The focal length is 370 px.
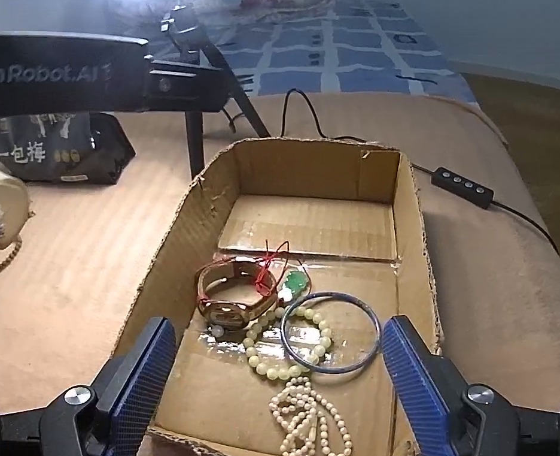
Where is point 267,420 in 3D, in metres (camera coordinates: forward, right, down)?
(0.207, -0.008, 0.119)

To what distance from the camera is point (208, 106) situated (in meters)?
0.14

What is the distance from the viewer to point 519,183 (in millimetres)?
370

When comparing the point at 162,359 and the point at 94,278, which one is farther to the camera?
the point at 94,278

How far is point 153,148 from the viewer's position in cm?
47.4

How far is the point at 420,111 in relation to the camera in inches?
19.29

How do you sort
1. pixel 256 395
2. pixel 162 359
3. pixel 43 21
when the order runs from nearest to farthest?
pixel 162 359, pixel 256 395, pixel 43 21

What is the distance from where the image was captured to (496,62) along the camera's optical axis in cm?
137.3

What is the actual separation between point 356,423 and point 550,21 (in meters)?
1.86

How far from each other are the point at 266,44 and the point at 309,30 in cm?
15.7

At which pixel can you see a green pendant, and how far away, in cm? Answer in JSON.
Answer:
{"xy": [294, 284], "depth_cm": 28.1}

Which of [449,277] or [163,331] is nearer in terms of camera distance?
[163,331]

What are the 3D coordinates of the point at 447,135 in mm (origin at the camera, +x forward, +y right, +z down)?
(444, 223, -123)

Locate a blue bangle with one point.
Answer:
[329, 334]

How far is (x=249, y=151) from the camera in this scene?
13.43 inches

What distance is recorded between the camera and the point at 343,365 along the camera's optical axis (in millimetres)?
229

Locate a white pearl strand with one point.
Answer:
[311,420]

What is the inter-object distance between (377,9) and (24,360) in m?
1.38

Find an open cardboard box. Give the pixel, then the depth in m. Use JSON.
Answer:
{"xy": [413, 212], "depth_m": 0.264}

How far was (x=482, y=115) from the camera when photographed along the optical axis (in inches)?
18.80

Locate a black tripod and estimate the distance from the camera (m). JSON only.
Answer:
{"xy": [196, 144], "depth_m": 0.379}

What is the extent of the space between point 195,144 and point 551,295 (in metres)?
0.38

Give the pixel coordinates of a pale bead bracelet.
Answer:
(269, 361)
